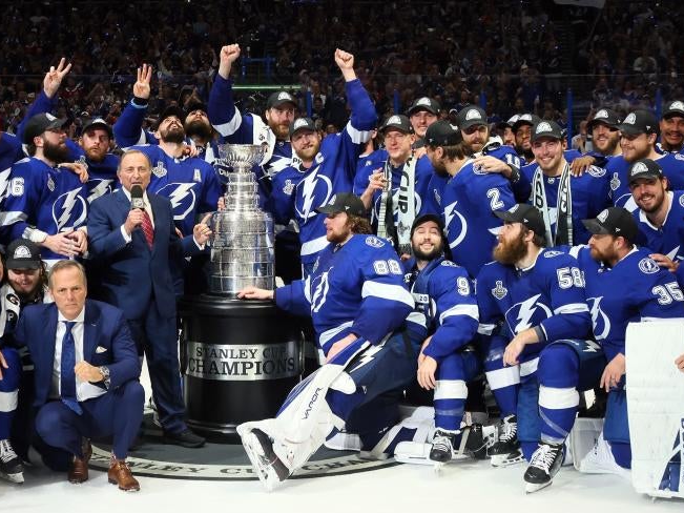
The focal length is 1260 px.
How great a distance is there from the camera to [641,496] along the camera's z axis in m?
5.88

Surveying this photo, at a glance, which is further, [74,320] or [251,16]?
[251,16]

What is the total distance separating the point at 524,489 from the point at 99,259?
2.52 meters

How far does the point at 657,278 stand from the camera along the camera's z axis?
5916mm

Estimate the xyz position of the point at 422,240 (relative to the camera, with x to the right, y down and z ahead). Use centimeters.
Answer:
(43, -9, 679)

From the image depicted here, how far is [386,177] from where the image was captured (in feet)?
24.8

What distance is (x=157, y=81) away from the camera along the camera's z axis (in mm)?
17871

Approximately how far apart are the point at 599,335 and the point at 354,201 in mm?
1451

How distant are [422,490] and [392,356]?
0.77m

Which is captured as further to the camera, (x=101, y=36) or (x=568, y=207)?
(x=101, y=36)

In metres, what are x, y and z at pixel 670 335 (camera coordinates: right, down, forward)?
(1.48, 0.36, 5.74)

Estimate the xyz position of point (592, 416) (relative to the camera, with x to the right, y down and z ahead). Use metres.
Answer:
(1.31, 0.84, 6.70)

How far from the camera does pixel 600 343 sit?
247 inches

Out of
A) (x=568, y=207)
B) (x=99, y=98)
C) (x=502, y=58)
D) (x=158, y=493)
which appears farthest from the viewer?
(x=502, y=58)

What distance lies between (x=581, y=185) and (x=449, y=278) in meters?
1.15

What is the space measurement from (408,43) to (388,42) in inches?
18.7

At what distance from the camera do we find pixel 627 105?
49.5 feet

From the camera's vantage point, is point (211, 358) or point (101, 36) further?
point (101, 36)

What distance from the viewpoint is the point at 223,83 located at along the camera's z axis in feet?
26.2

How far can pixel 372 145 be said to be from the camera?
28.7ft

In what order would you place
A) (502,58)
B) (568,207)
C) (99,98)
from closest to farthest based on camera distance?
(568,207) → (99,98) → (502,58)

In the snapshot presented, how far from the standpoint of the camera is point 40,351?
600cm

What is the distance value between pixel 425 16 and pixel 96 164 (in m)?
20.0
